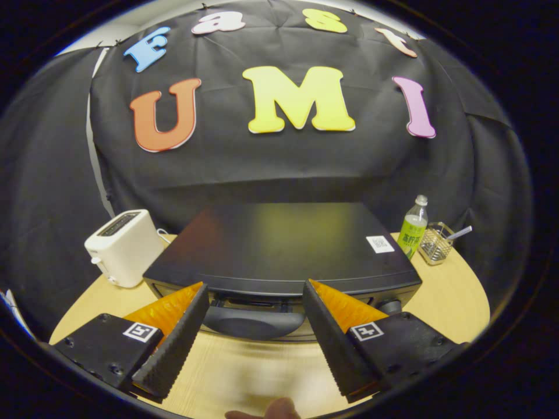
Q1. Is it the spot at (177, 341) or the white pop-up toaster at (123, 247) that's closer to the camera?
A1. The spot at (177, 341)

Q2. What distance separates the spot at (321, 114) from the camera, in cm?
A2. 53.4 cm

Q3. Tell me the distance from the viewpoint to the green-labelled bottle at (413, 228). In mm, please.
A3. 339 mm

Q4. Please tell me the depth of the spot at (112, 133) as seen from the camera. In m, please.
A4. 0.481 m

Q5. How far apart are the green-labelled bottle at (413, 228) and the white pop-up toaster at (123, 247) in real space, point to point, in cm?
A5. 65.5 cm

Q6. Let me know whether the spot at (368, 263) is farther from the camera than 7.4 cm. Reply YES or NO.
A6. YES

